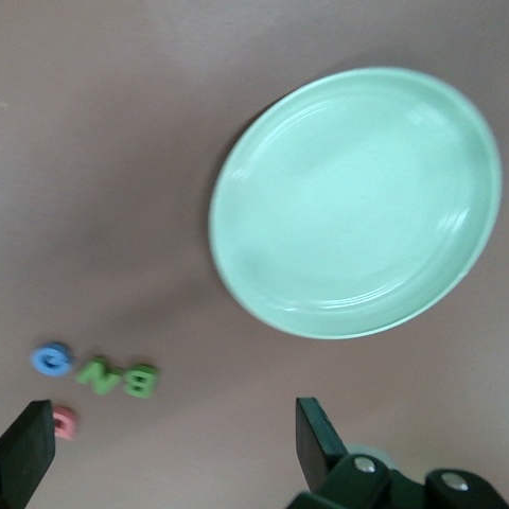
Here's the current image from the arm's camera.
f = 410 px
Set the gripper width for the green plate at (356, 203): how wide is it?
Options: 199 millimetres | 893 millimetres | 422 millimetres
199 millimetres
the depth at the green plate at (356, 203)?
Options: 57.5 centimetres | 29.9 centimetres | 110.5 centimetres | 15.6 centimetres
29.9 centimetres
